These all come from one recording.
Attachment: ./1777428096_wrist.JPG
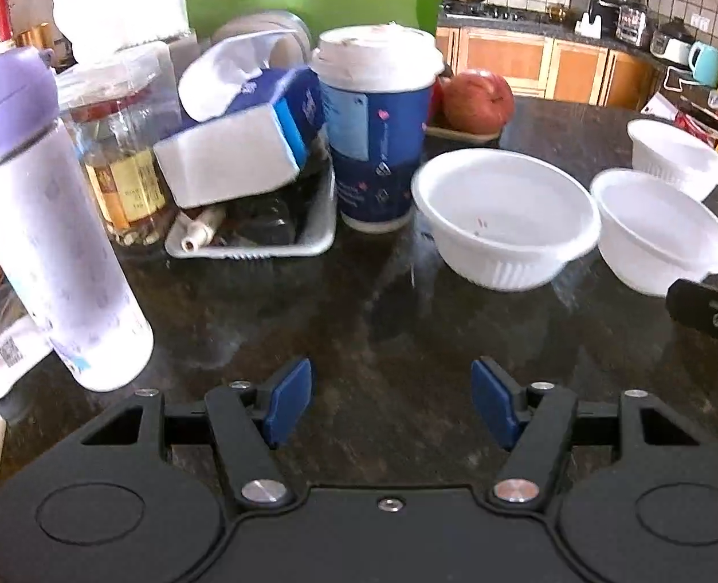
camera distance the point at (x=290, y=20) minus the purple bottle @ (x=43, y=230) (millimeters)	266
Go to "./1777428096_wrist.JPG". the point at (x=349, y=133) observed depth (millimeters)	278
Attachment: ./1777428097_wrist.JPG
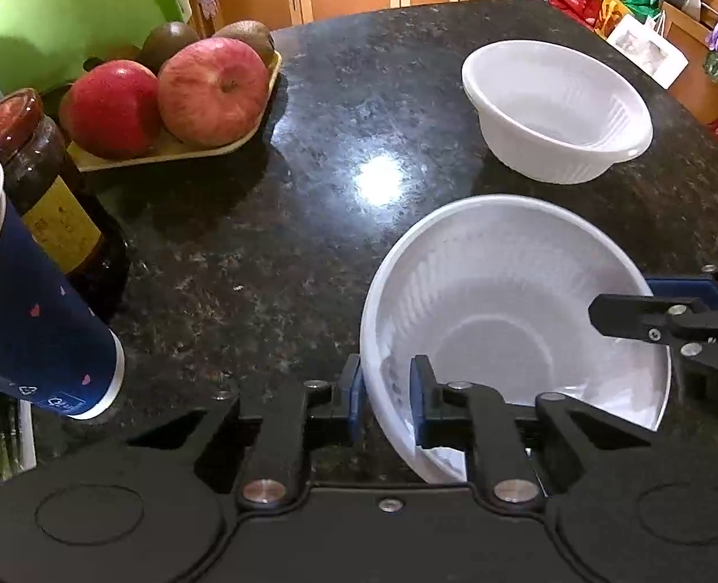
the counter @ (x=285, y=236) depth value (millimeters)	259
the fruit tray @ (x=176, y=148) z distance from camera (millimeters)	295
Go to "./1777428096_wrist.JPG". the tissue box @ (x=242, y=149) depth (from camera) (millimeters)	277
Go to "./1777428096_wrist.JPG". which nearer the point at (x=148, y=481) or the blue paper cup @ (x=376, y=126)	point at (x=148, y=481)
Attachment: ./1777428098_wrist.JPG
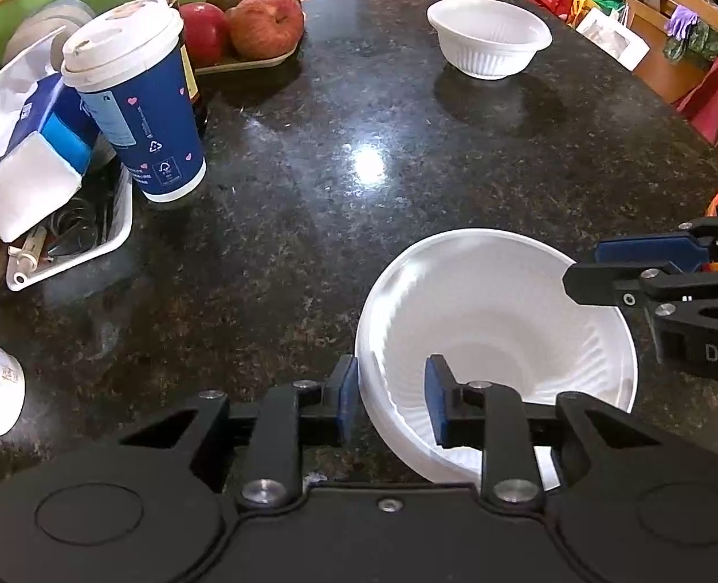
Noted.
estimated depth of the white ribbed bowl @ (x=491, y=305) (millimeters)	201
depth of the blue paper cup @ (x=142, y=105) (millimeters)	237
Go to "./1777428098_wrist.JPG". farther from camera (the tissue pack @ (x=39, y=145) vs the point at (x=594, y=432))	tissue pack @ (x=39, y=145)
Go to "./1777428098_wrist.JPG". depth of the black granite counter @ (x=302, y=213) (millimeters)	308
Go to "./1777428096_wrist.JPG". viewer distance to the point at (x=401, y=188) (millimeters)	315
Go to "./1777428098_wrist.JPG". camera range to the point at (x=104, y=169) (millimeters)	322
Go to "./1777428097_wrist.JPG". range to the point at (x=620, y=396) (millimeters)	156
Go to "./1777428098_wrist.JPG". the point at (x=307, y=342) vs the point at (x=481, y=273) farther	point at (x=307, y=342)
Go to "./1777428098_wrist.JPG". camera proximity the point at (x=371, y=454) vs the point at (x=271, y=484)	point at (x=271, y=484)
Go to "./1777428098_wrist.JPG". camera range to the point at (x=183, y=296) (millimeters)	275
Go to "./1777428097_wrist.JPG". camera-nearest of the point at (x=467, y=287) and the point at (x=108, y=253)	point at (x=467, y=287)
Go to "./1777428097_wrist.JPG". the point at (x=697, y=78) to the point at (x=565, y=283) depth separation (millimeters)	825
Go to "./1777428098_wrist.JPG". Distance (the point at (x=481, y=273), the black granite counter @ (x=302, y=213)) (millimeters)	157
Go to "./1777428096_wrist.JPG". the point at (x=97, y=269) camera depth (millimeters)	200
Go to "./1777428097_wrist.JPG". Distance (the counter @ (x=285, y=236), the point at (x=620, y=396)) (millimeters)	204
